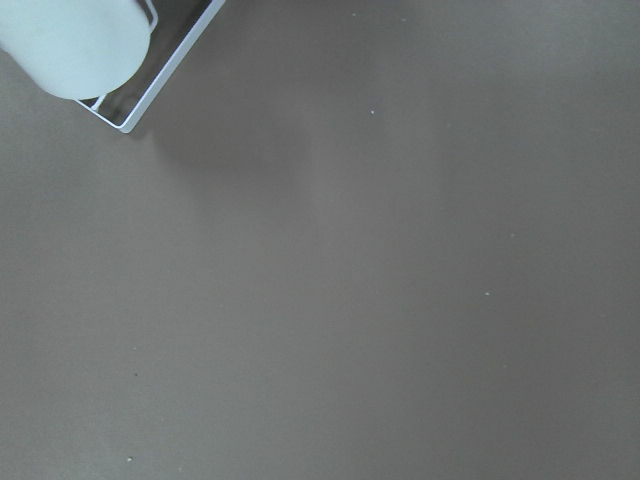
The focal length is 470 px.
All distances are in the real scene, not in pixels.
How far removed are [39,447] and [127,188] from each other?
8.17 inches

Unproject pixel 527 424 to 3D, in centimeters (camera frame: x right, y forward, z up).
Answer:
(15.6, 35.0, -13.7)

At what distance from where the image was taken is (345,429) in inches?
13.81

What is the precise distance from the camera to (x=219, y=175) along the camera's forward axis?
1.176 feet

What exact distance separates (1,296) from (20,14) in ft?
0.749

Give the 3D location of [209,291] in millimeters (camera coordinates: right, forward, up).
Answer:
(-85, 355, -37)

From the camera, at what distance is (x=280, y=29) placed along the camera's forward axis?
0.362m

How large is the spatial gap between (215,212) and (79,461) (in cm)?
21.5

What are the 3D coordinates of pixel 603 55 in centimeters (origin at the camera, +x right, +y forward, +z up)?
(22.1, 36.2, 14.6)

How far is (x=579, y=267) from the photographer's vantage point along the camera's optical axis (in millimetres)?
355

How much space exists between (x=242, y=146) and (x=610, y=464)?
0.370 meters

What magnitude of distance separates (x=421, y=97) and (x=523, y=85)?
8.0 cm

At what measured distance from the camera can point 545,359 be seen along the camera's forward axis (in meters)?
0.352

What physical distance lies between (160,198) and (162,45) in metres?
0.115

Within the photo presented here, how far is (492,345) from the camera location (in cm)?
35.3

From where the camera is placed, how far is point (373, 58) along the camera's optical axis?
362mm

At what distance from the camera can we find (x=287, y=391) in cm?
35.2

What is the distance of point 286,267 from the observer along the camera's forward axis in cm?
35.6
